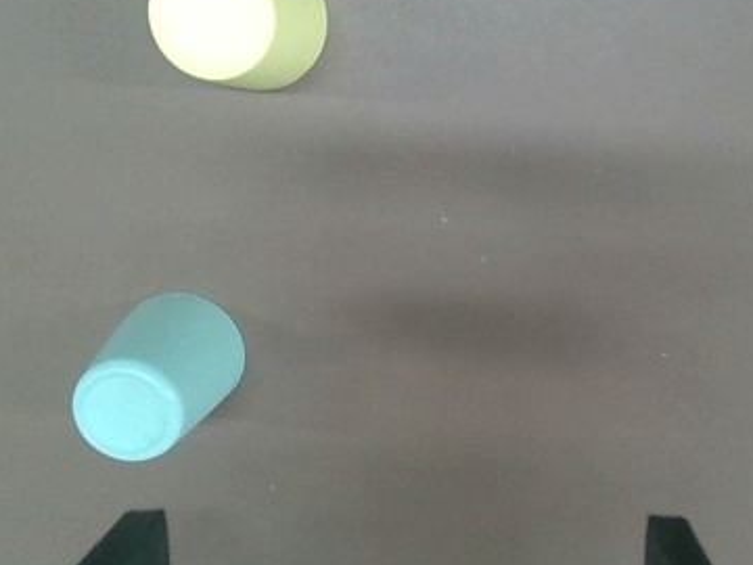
**Question:** lateral offset of the light blue cup @ (x=174, y=356) from the end effector's fingertips.
**Answer:** left by 14.0 cm

**Question:** Along the approach axis, how far is the light blue cup @ (x=174, y=356) ahead of the jaws?
**Answer:** 25.5 cm

